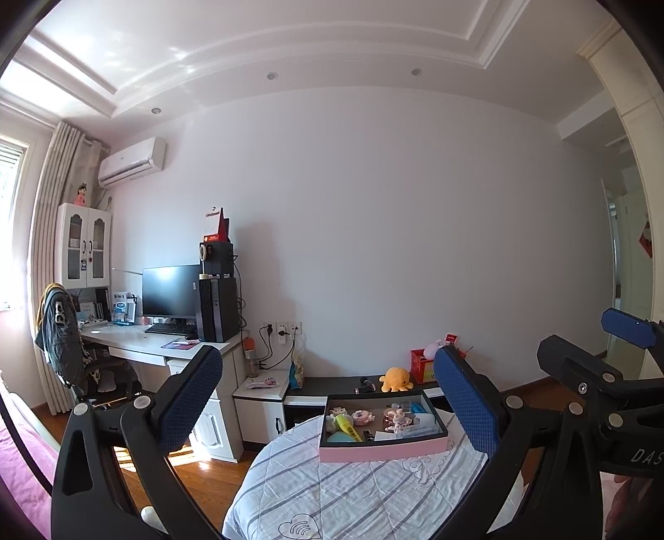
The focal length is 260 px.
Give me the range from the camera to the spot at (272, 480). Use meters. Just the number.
0.37
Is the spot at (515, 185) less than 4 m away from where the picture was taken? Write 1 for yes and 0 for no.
1
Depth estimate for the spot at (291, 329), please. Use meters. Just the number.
1.67
